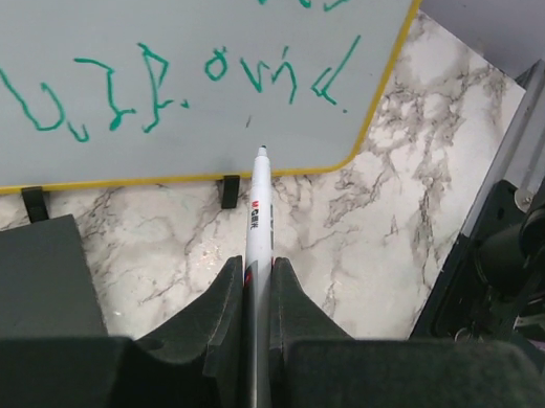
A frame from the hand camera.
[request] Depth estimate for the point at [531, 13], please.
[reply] It's about 500 mm away.
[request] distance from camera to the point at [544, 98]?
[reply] Maybe 524 mm.
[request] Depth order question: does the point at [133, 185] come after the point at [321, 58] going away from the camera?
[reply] yep
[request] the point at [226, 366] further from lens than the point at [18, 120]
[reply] nope
